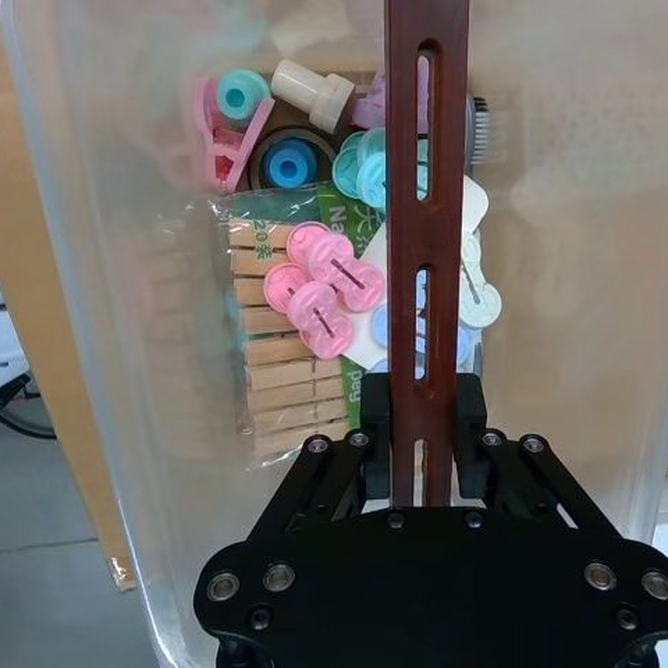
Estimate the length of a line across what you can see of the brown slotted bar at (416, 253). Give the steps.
True size ≈ 2.0 cm
Opposite edges: (387, 253), (459, 253)
Size in pixels = 459 - 387 = 72 px
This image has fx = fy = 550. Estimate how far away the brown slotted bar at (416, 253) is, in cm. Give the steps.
Distance from the camera = focal length * true size / size in pixels = 550 * 2.0 / 72 = 15.3 cm
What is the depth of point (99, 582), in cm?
97.3
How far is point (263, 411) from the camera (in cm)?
30.0
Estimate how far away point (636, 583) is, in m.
0.106
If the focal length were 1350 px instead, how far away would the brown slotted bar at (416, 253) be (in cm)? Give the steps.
Distance from the camera = focal length * true size / size in pixels = 1350 * 2.0 / 72 = 37.5 cm
